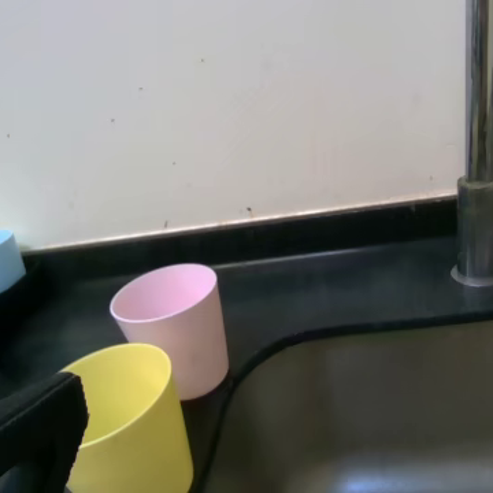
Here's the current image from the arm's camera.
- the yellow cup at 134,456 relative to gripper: Left: 3.3 in, then down: 4.6 in, then forward: 2.9 in
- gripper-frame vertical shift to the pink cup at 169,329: Down: 4.5 in
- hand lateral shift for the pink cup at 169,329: Left: 3.7 in
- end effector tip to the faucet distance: 12.7 in
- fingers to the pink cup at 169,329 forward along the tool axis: 6.7 in
